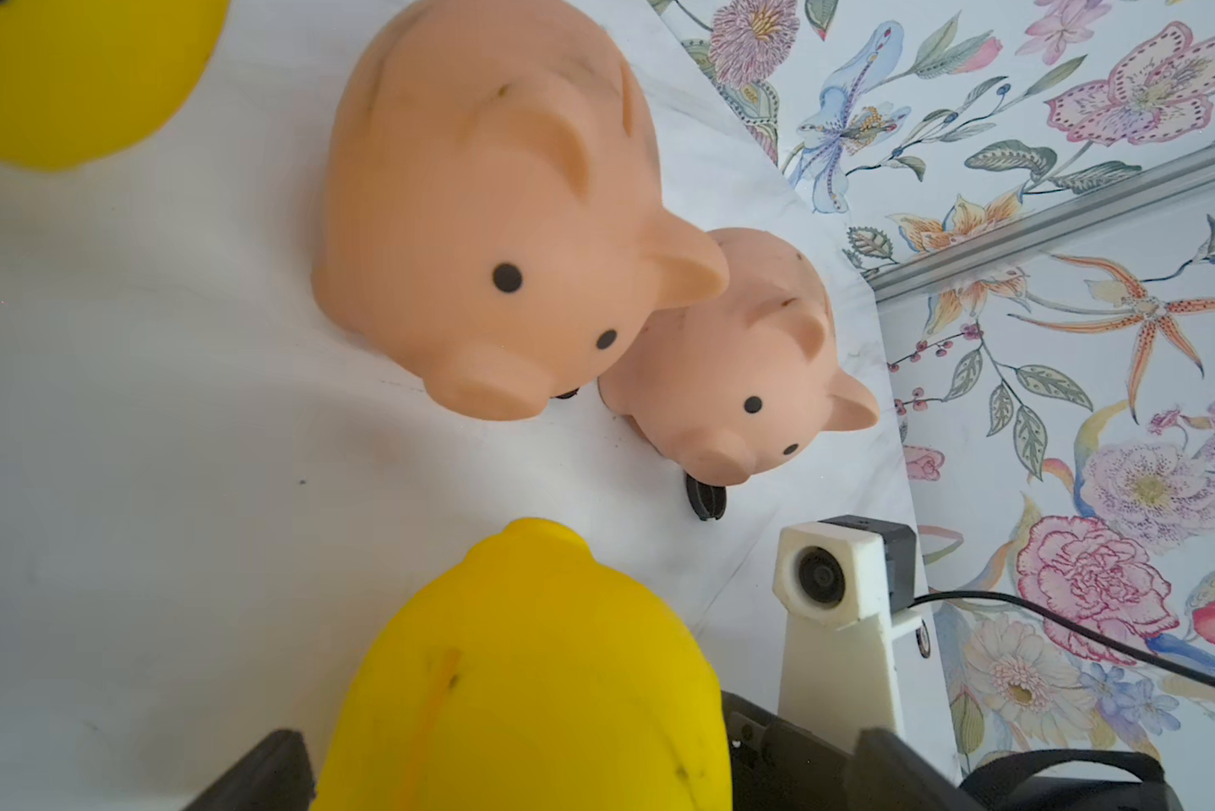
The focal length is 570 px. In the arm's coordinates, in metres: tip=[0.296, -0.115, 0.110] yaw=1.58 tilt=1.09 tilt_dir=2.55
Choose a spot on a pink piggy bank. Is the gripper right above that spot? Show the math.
Pink piggy bank: at (508, 249)
Going straight down, the gripper lands at: (321, 726)
Error right in the picture ≈ -0.009 m, ignoring height (the point only appears right of the landing spot because of the viewpoint)
Error up in the picture ≈ 0.101 m
Picture right, in the arm's axes = (cos(yaw), sin(yaw)) = (cos(1.58), sin(1.58)) = (-0.009, 1.000)
Picture up, in the arm's axes = (-sin(yaw), cos(yaw)) = (-1.000, -0.009)
Move = error right · picture right + error up · picture up = -0.009 · (-0.009, 1.000) + 0.101 · (-1.000, -0.009) = (-0.101, -0.010) m
Goal = tip + move = (0.296, -0.115) + (-0.101, -0.010) = (0.195, -0.125) m
Distance to move = √((-0.101)² + (-0.010)²) = 0.101 m
Lined up (within 0.02 m)? 0.101 ≥ 0.02, so no
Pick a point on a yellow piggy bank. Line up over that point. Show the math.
Yellow piggy bank: at (24, 56)
Going straight down, the gripper lands at: (321, 726)
Error right in the picture ≈ -0.092 m
Error up in the picture ≈ 0.101 m
Picture right, in the arm's axes = (cos(yaw), sin(yaw)) = (cos(1.58), sin(1.58)) = (-0.009, 1.000)
Picture up, in the arm's axes = (-sin(yaw), cos(yaw)) = (-1.000, -0.009)
Move = error right · picture right + error up · picture up = -0.092 · (-0.009, 1.000) + 0.101 · (-1.000, -0.009) = (-0.100, -0.093) m
Goal = tip + move = (0.296, -0.115) + (-0.100, -0.093) = (0.196, -0.208) m
Distance to move = √((-0.100)² + (-0.093)²) = 0.137 m
Lined up before moving (within 0.02 m)? 0.137 ≥ 0.02, so no
